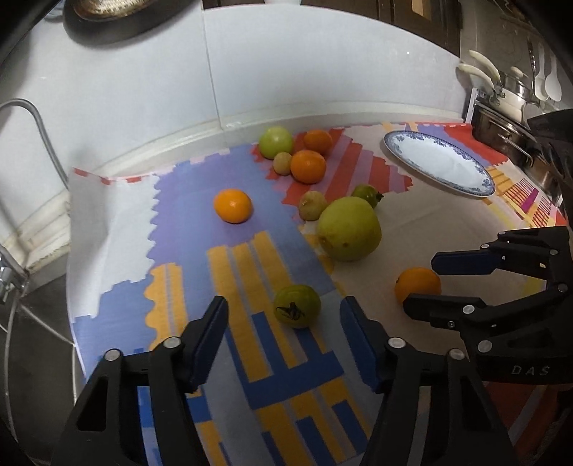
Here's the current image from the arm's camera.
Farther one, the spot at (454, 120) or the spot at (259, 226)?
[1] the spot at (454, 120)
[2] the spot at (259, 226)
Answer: [1]
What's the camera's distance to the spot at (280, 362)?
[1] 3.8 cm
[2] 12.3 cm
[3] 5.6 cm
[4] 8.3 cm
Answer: [2]
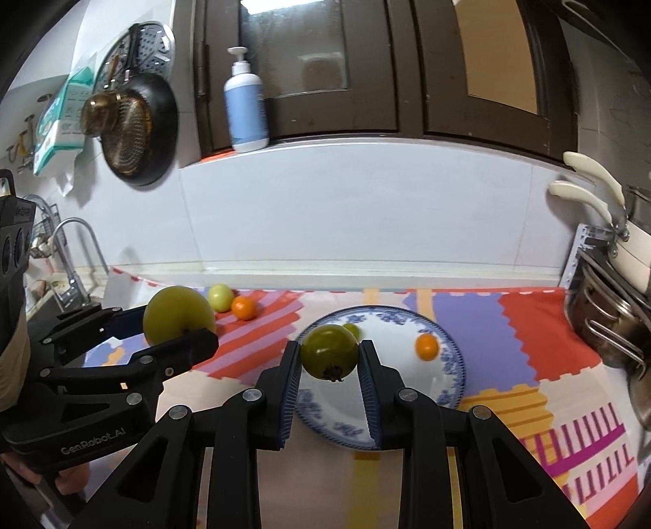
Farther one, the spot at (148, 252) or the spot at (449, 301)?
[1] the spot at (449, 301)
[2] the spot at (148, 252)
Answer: [2]
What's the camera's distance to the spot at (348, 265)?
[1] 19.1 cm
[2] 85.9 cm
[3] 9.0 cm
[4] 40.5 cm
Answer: [4]
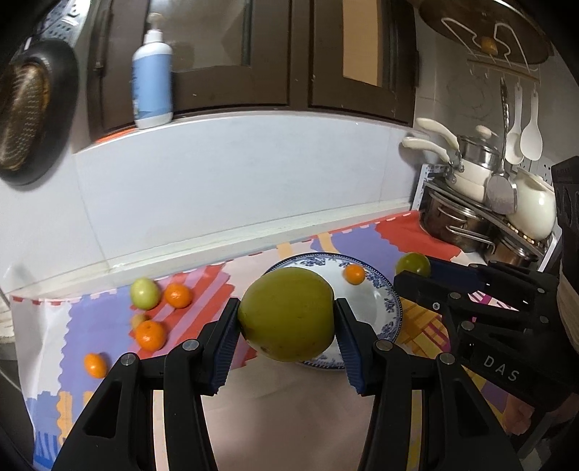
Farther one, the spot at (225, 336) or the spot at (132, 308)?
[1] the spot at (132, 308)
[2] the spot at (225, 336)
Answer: [1]
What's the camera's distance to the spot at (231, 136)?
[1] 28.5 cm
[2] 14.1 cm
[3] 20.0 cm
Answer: [1]
